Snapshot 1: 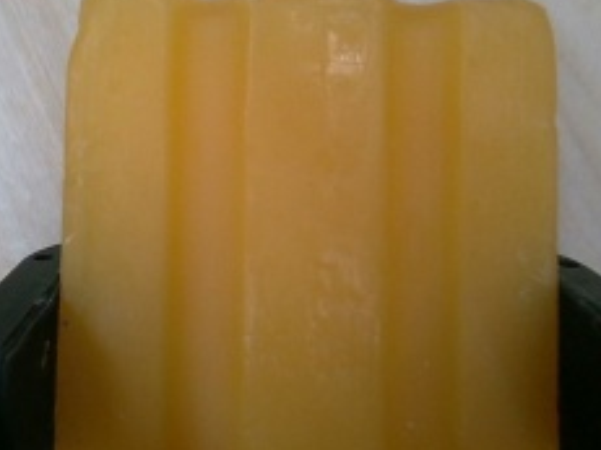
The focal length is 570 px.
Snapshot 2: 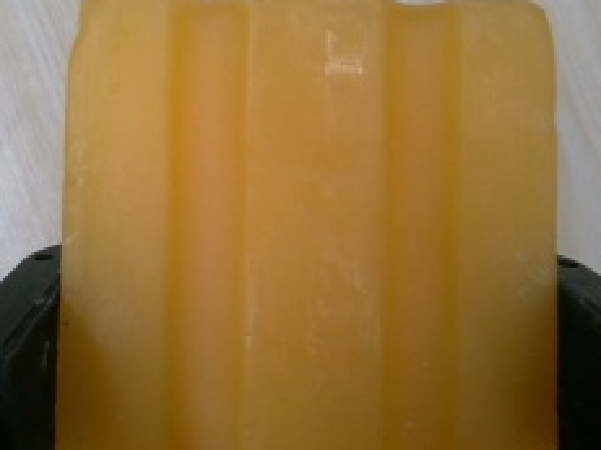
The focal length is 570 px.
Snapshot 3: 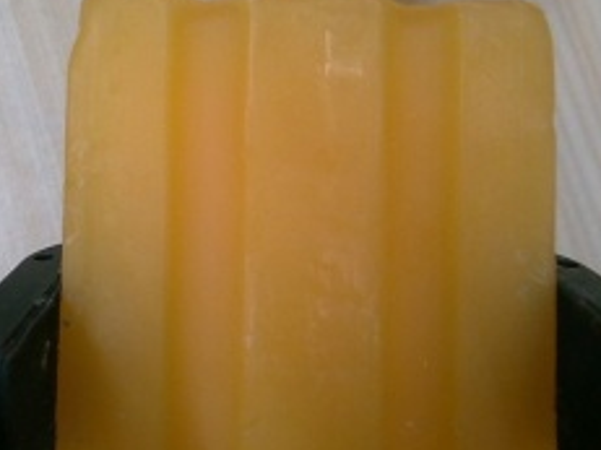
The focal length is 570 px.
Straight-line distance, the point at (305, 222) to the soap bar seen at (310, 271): 0.6 centimeters.
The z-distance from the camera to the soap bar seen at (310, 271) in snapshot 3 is 7.1 centimeters.
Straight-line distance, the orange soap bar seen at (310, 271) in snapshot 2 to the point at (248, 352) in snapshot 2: 1.3 centimeters.
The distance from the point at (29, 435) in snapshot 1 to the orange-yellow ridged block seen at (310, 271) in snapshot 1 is 4.0 centimeters.
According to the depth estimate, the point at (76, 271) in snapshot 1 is 7.1 centimeters from the camera.
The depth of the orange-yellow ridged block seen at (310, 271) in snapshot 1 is 7.2 centimeters.
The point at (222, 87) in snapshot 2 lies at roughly 7.2 centimeters from the camera.
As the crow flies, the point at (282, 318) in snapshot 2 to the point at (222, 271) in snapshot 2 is 0.9 centimeters.
